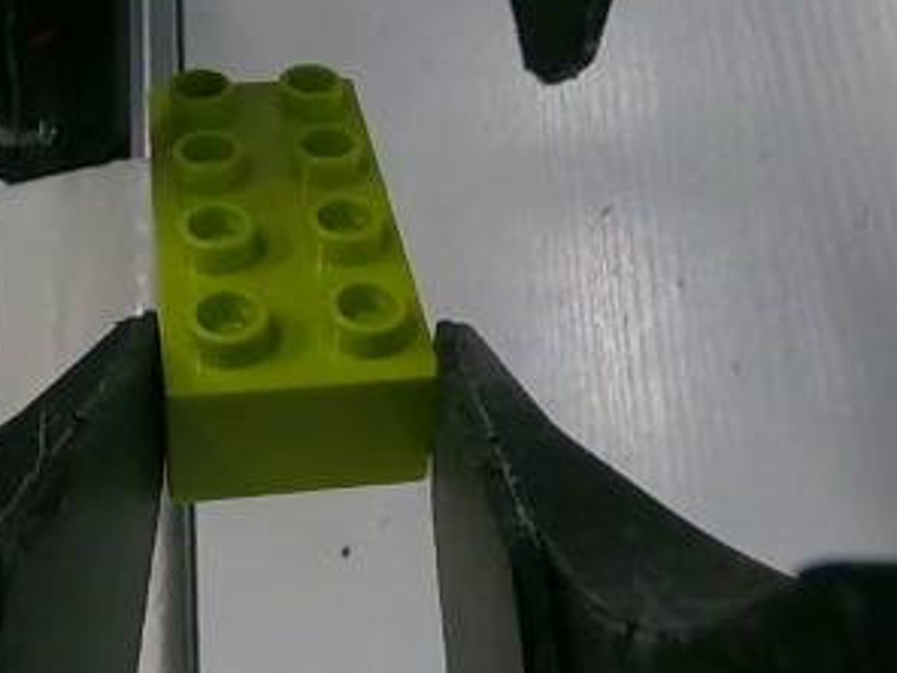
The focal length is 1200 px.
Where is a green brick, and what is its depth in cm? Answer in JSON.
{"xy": [301, 371], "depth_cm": 13.1}
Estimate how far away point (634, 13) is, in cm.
39.5
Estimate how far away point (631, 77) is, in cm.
39.0
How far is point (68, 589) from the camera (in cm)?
9.3
